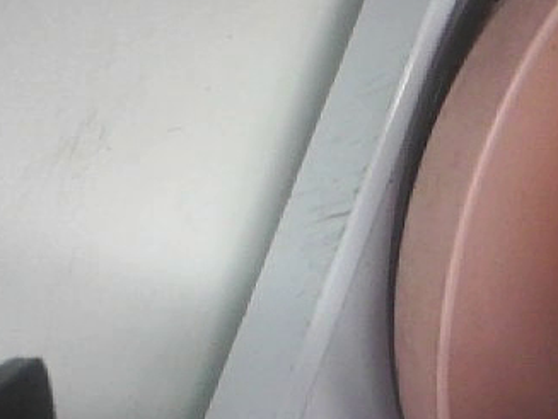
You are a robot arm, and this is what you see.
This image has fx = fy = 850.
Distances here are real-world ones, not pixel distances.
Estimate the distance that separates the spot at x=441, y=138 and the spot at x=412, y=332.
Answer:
45 millimetres.
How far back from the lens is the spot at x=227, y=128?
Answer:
242 millimetres.
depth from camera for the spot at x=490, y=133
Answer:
172 millimetres.
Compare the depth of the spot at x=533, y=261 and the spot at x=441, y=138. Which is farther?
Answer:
The spot at x=533, y=261.
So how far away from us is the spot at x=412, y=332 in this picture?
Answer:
193 millimetres.
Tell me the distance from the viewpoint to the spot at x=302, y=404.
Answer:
213 millimetres.
